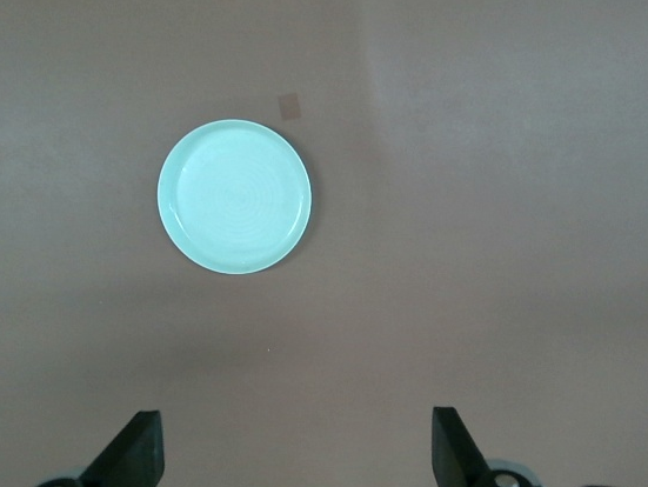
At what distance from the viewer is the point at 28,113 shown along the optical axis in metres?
0.551

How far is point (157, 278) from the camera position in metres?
0.576

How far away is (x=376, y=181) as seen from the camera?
0.557 m

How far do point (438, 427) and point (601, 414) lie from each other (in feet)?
1.919

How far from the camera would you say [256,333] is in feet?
1.914

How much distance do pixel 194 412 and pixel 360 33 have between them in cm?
51.9

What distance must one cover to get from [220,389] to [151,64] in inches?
16.30

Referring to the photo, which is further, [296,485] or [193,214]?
[296,485]

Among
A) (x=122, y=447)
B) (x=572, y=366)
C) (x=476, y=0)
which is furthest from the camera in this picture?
(x=572, y=366)

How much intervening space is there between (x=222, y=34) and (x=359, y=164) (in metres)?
0.222

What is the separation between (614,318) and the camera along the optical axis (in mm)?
573

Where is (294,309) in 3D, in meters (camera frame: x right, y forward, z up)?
(-0.037, 0.579, -0.084)

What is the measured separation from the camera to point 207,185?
0.559 m

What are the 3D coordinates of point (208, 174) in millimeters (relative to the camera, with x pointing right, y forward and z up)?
(-141, 558, 84)

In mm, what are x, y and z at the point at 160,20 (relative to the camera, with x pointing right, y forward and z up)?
(-193, 536, 263)

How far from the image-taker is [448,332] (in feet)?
1.901

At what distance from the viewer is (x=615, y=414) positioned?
591mm

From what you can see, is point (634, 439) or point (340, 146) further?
point (634, 439)

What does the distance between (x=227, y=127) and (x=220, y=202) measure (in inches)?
3.58

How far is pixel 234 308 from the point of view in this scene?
0.580 metres

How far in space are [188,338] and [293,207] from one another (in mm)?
216

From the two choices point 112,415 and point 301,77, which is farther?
point 112,415

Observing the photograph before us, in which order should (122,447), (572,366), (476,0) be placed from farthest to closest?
(572,366), (476,0), (122,447)
